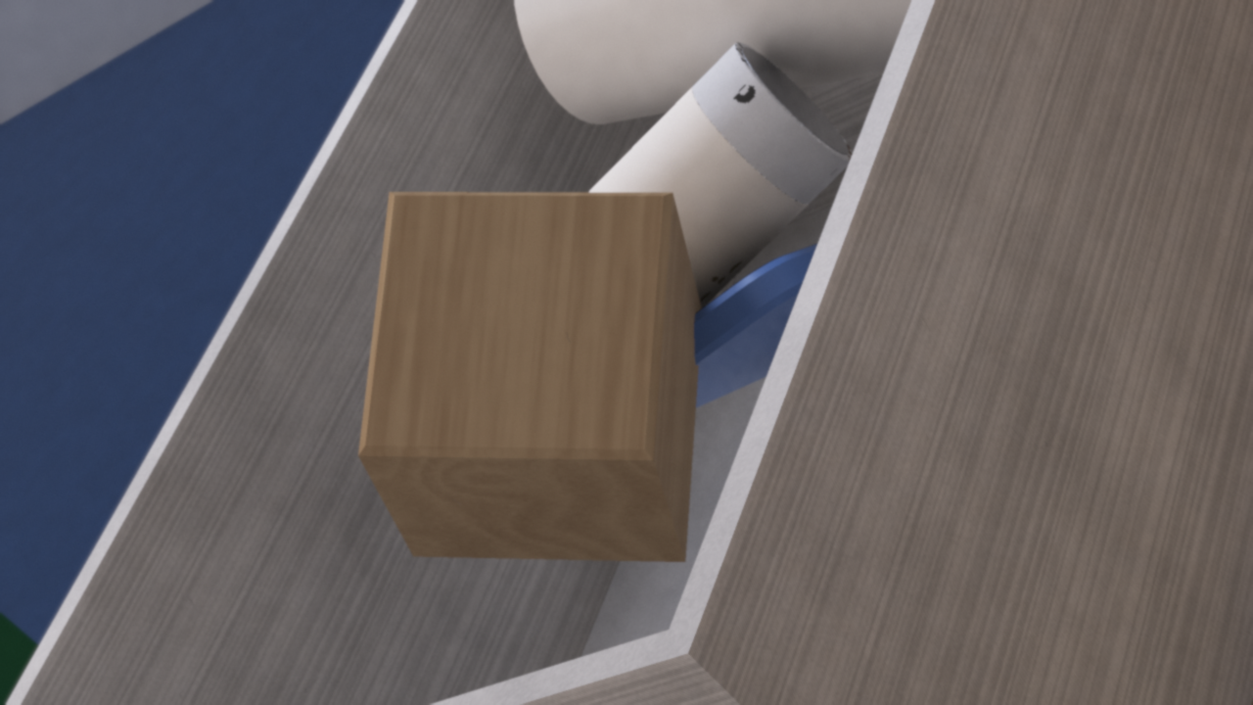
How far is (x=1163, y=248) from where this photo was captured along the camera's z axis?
542 mm

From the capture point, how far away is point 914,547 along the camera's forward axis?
459 mm

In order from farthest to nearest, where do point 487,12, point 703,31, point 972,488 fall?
point 487,12
point 703,31
point 972,488

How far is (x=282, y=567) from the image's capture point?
24.56 inches

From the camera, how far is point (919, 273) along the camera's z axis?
482mm

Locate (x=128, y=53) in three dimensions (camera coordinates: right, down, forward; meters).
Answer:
(-0.837, -0.503, 4.940)

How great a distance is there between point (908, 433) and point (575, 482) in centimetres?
7.9

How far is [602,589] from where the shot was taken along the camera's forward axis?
694 mm

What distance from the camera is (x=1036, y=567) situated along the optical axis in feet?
1.581

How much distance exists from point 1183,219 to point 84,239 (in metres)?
3.908

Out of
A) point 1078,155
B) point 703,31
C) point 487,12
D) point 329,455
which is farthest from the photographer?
point 487,12

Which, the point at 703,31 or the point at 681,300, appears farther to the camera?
the point at 703,31

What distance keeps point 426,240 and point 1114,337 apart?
0.125 m

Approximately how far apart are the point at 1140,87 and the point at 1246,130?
0.036 m

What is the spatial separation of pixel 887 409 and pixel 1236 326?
0.381ft

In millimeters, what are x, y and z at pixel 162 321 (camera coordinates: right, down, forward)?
(-608, -40, 3848)

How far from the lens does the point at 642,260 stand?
0.527 m

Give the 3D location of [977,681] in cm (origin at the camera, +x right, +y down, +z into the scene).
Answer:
(5.5, 5.2, 46.1)

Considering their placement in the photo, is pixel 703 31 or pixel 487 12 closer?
pixel 703 31

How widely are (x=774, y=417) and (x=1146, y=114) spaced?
0.142m

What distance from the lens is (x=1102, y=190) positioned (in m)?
0.532

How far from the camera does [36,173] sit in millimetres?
4795

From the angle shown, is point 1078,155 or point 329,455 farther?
point 329,455
